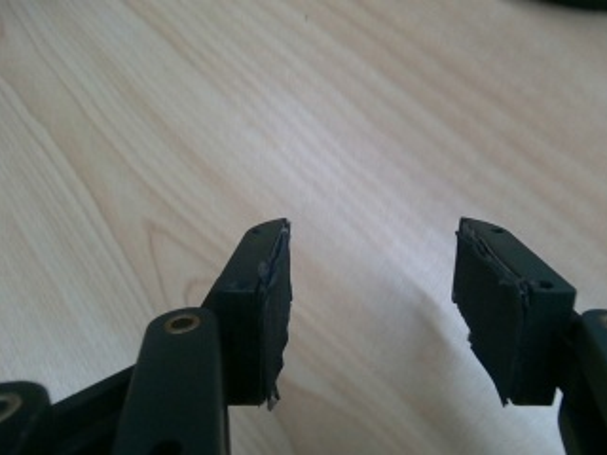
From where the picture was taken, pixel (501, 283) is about 3 in away.
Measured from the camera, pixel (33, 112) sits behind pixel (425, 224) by 2 in.
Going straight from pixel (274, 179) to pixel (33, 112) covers 5 in.
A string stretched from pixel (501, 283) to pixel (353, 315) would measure 3 in.
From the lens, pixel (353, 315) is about 5 in away.
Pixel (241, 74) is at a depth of 7 in.
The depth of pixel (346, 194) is 6 in.
